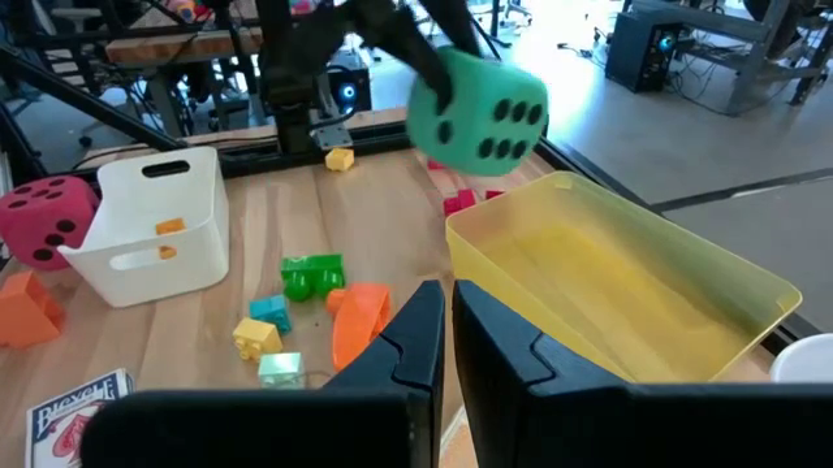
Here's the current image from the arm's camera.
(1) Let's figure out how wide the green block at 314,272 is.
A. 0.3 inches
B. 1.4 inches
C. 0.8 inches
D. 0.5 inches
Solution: B
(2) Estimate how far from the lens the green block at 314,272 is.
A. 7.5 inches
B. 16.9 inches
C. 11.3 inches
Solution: B
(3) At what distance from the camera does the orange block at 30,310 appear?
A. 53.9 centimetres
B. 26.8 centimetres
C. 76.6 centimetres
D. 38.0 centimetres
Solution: D
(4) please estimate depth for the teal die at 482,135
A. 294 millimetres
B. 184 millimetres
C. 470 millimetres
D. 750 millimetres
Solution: A
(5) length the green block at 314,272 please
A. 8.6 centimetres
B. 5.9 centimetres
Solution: B
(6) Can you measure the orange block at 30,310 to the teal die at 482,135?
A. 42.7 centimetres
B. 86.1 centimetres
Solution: A
